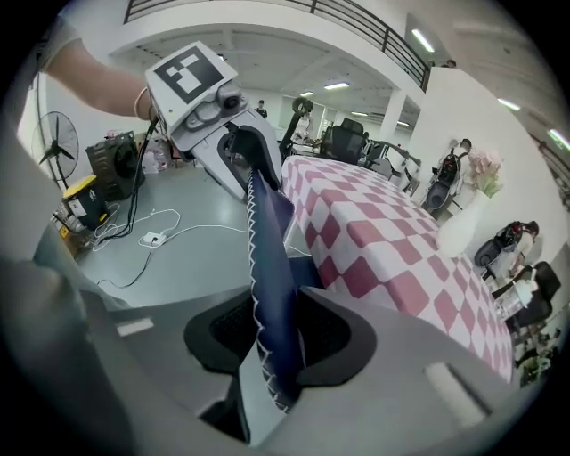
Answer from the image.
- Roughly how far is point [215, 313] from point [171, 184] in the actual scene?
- 242.6 centimeters
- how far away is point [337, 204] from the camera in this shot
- 31.6 centimeters
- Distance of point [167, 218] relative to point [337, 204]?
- 154.6 centimeters
